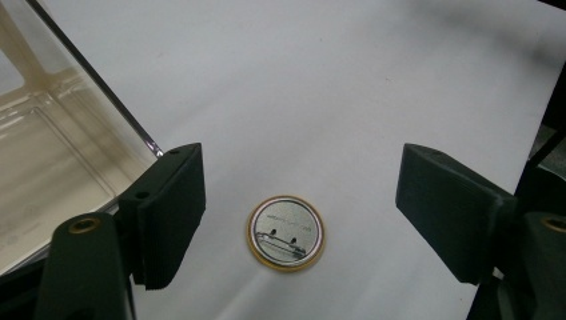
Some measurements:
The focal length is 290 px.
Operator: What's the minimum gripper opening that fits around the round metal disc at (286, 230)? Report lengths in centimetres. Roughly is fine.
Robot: Close to 4 cm.
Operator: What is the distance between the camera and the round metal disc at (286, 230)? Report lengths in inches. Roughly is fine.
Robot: The camera is 7 in from the round metal disc at (286, 230).
